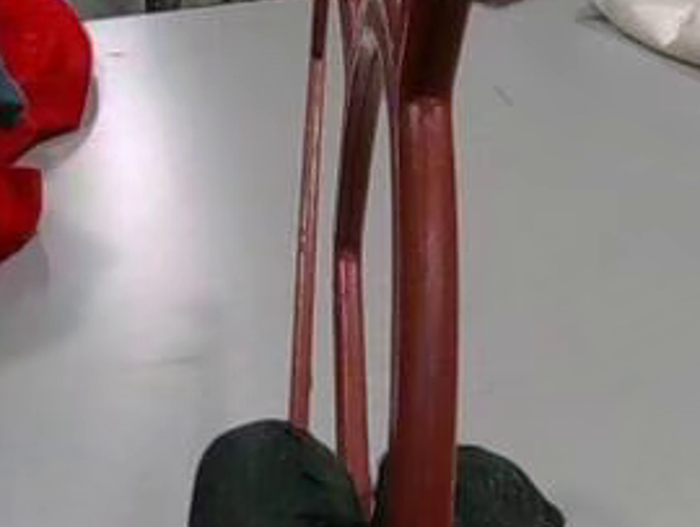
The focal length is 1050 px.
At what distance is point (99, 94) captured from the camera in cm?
60.9

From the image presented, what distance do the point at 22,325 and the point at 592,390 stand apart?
198 millimetres

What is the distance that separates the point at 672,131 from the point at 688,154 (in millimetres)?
30

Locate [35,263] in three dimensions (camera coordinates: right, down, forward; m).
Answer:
(-0.126, 0.000, 0.415)

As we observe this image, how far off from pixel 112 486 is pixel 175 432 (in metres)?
0.030

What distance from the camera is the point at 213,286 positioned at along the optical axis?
15.43 inches

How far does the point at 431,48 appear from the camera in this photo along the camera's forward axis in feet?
0.237

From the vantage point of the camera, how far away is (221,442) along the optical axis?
0.271 ft

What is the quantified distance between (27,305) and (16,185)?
0.070m

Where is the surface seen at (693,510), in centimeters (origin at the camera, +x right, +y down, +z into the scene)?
(8.9, 6.4, 27.3)

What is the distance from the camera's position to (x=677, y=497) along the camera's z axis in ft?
0.909

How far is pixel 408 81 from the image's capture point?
0.074m

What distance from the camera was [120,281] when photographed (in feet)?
1.309

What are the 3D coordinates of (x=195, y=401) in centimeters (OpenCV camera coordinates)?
(-4.8, 4.3, 32.4)

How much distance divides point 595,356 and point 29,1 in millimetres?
450

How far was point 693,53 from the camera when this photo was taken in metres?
0.597

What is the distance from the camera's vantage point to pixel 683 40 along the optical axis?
60.7cm
